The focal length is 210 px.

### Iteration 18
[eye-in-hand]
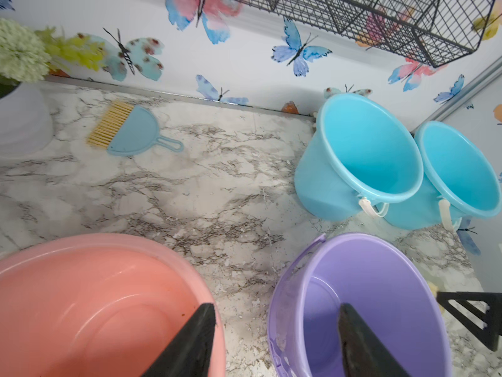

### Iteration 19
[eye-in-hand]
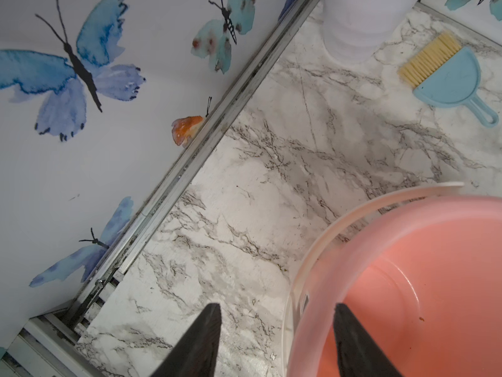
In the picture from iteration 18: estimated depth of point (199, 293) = 20.1 centimetres
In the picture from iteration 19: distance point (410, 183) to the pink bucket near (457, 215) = 20.7 centimetres
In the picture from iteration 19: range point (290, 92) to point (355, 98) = 10.4 centimetres
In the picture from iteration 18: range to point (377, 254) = 28.8 centimetres
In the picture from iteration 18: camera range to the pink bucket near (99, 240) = 19.6 centimetres
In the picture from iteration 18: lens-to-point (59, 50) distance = 32.4 centimetres
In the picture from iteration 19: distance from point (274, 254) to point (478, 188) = 30.6 centimetres
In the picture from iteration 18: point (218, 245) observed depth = 39.9 centimetres
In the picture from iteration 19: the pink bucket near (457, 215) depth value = 11.0 centimetres
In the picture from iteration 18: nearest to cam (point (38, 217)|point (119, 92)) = point (38, 217)
